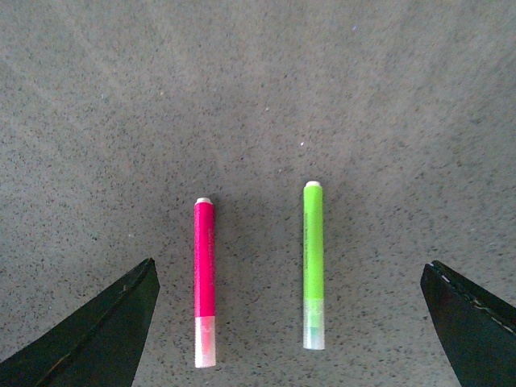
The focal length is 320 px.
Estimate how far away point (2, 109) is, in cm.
34.7
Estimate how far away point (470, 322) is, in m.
0.08
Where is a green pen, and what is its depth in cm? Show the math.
Location: (312, 193)
Endpoints: (314, 181), (314, 349)
Size in pixels = 349 − 181 = 168 px
Real size ≈ 13.0 cm
Distance from the camera = focal length × real size / size in pixels = 320 × 13.0 / 168 = 24.8 cm
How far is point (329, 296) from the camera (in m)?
0.25
